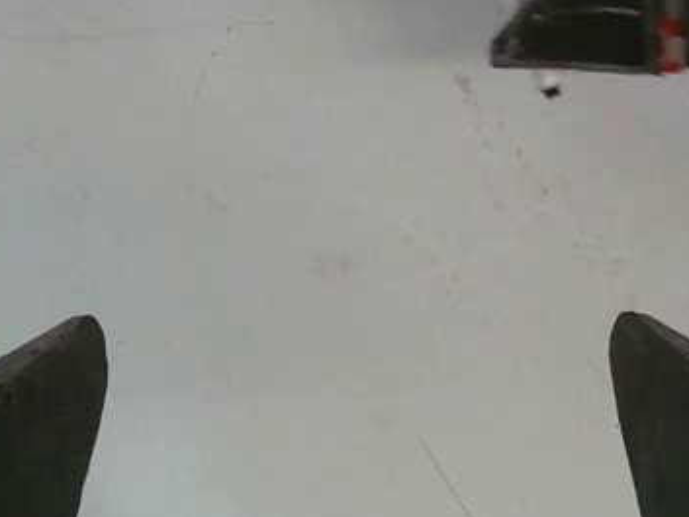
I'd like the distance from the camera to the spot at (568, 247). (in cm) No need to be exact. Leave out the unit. 47
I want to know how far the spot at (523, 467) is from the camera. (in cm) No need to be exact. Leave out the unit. 41
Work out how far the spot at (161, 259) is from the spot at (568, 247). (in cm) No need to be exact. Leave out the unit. 22
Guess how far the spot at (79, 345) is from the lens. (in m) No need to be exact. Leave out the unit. 0.13
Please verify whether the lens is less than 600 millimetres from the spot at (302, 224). Yes.
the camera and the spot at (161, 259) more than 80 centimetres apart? No.
